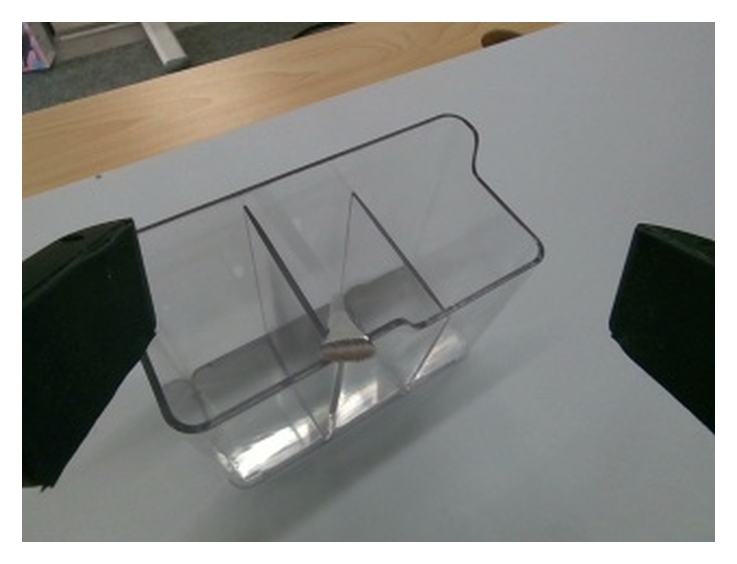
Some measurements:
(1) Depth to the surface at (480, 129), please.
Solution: 32.3 cm
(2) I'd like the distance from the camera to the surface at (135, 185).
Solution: 26.8 cm
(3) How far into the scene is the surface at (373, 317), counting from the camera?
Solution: 23.5 cm
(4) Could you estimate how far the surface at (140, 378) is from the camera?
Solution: 21.1 cm
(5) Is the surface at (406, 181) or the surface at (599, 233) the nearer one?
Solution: The surface at (406, 181)
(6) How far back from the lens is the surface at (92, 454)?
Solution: 19.1 cm
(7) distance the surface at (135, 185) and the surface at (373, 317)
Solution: 16.0 cm
